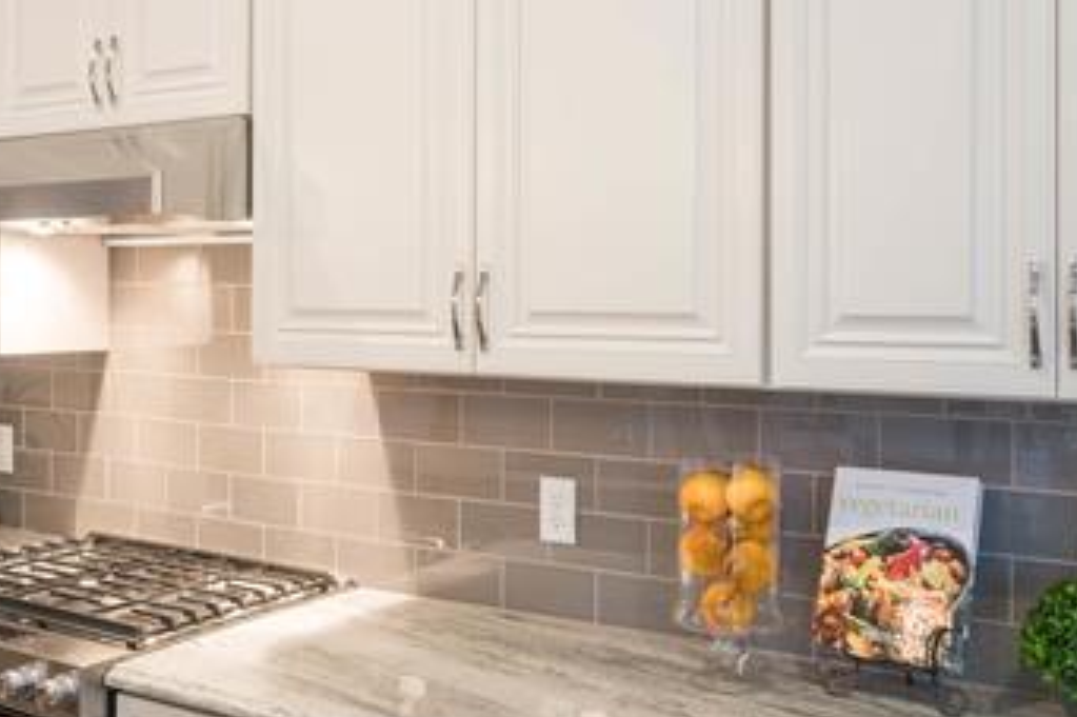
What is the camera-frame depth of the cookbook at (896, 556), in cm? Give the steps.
Opposite edges: (913, 472), (884, 666)
Actual size across the view ≈ 29.4 cm
Size in the image = sqrt((913 - 884)^2 + (666 - 472)^2) = 196 px
Focal length ≈ 1200 px
Depth = focal length * actual size / size in the image = 1200 * 29.4 / 196 = 180.0 cm
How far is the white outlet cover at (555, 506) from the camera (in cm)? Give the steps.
Opposite edges: (558, 476), (558, 545)
Actual size across the view ≈ 13.1 cm
Size in the image = 545 - 476 = 69 px
Depth = focal length * actual size / size in the image = 1200 * 13.1 / 69 = 227.8 cm
